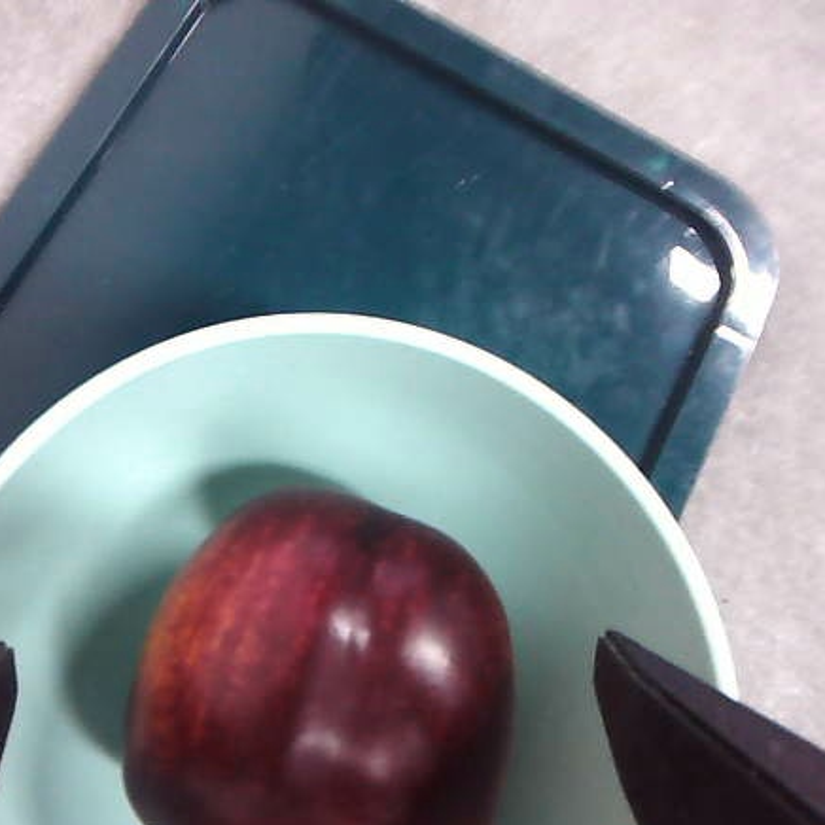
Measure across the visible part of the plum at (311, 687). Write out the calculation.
Actual size ≈ 6.2 cm
Opposite edges: (144, 646), (508, 736)
Size in the image = √((508 - 144)² + (736 - 646)²) = 375 px
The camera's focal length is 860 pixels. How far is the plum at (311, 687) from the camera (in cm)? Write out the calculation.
Depth = focal length × actual size / size in the image = 860 × 6.2 / 375 = 14.2 cm
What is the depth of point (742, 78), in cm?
22.9
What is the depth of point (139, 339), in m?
0.19
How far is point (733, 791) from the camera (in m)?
0.09
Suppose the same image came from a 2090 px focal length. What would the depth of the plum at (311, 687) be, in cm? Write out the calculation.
Depth = focal length × actual size / size in the image = 2090 × 6.2 / 375 = 34.6 cm
